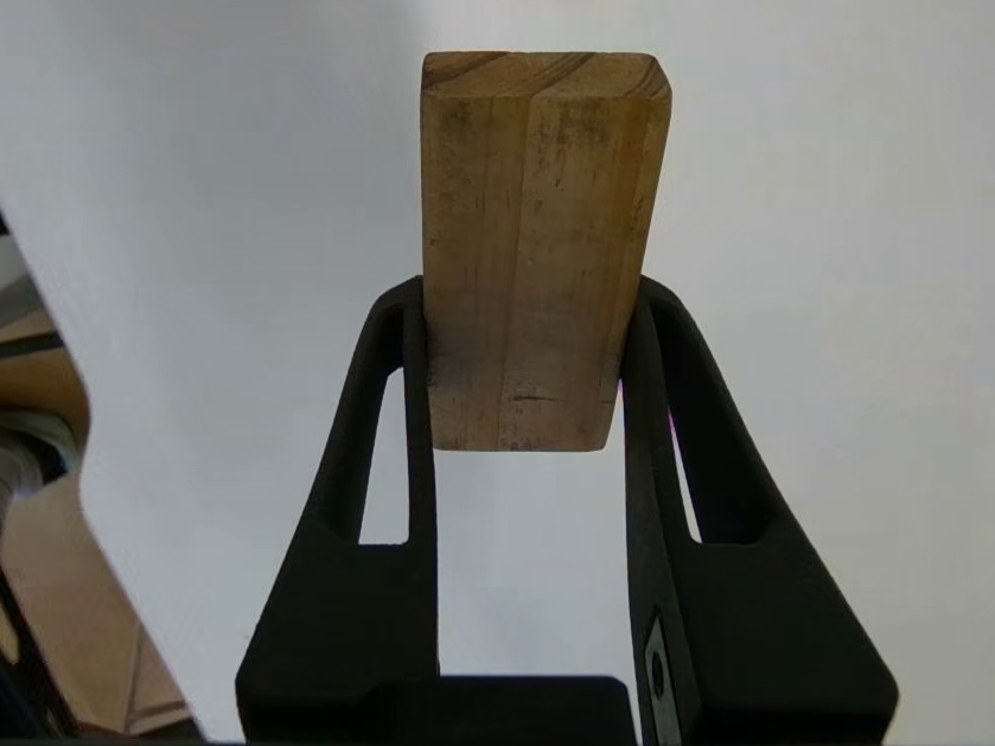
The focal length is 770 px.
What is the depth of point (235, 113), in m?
0.25
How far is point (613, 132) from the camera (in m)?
0.10
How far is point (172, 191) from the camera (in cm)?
25.9
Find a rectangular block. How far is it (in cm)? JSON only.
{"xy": [537, 248], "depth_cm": 11.1}
